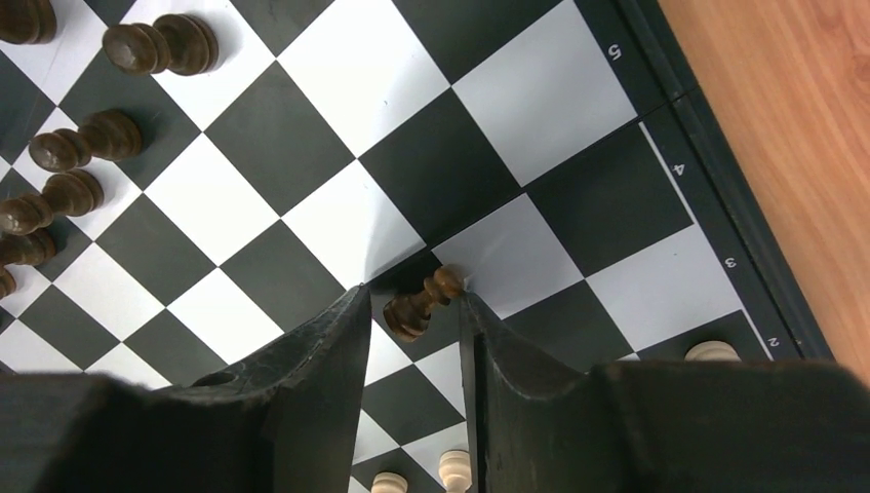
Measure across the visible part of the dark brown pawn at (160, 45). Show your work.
True size ≈ 2.8 cm
Edge pixels: (103, 45), (216, 45)
Size in the image = 216 − 103 = 113 px
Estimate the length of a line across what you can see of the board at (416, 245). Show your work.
True size ≈ 24.7 cm
Edge pixels: (58, 245), (776, 245)
Size in the image = 776 − 58 = 718 px
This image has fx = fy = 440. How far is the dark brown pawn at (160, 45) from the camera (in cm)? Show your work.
Depth = focal length × true size / size in the image = 440 × 2.8 / 113 = 10.9 cm
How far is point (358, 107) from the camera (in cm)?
12.7
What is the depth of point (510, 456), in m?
0.058
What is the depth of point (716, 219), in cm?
12.6
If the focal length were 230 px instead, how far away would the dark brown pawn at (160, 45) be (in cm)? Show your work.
Depth = focal length × true size / size in the image = 230 × 2.8 / 113 = 5.7 cm
